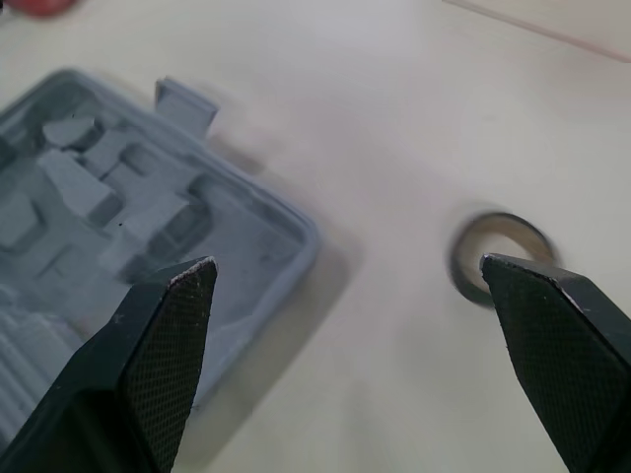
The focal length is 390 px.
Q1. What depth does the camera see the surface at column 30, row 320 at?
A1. Approx. 6.8 inches

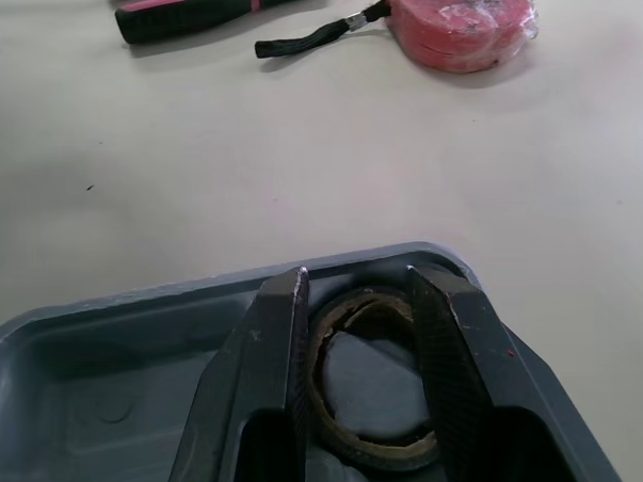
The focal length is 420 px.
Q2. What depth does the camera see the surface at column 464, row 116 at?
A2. Approx. 6.3 inches

